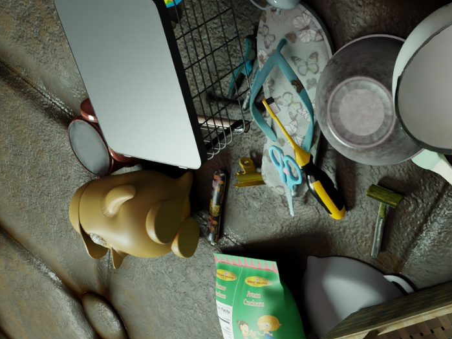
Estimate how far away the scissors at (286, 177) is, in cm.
76.9
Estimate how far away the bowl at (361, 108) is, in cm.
62.7
